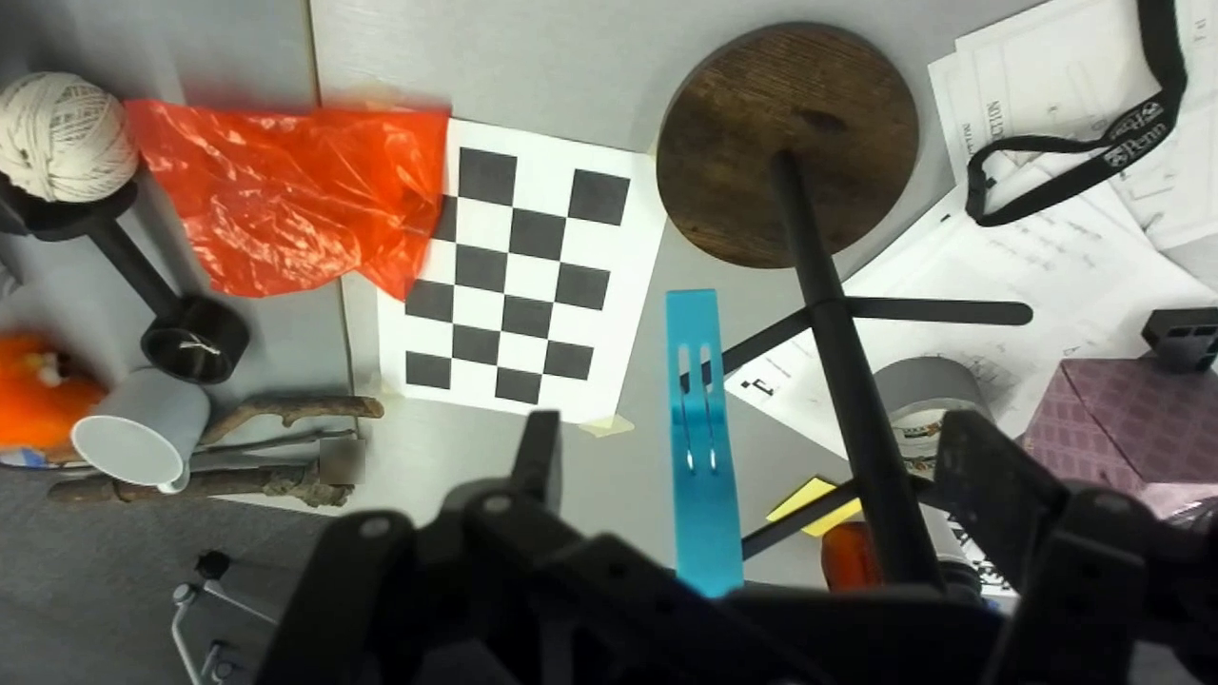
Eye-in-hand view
the crumpled orange-red plastic bag_width: 186 mm.
the black-and-white checkered sheet depth value: 551 mm.
the crumpled orange-red plastic bag vs the slotted light-blue plastic clip nearer camera: The slotted light-blue plastic clip.
Distance (the black-and-white checkered sheet seen at column 527, row 276, the crumpled orange-red plastic bag seen at column 296, row 201): 173 mm.
